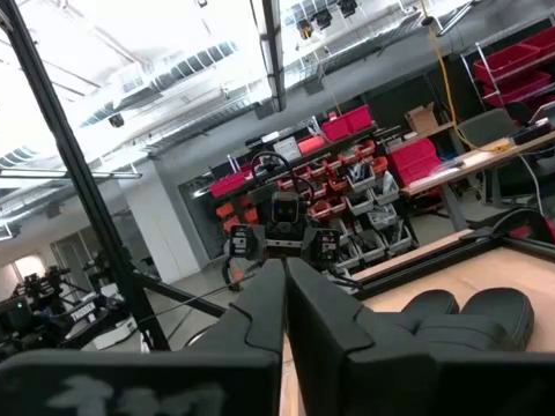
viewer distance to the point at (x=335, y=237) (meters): 0.64
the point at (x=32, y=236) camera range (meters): 4.38
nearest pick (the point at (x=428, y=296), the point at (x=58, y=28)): point at (x=428, y=296)
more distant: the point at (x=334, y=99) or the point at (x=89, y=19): point at (x=334, y=99)
